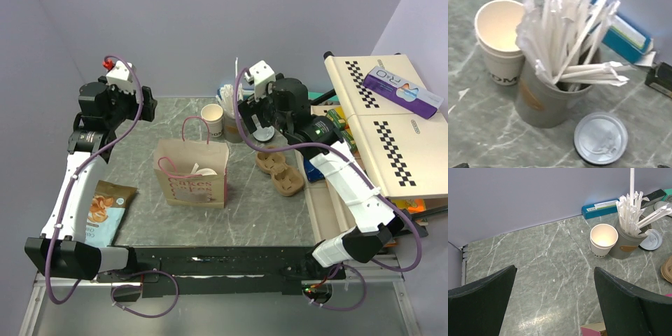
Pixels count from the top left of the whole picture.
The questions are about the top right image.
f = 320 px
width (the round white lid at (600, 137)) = 9.5 cm
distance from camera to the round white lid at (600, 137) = 55.8 cm
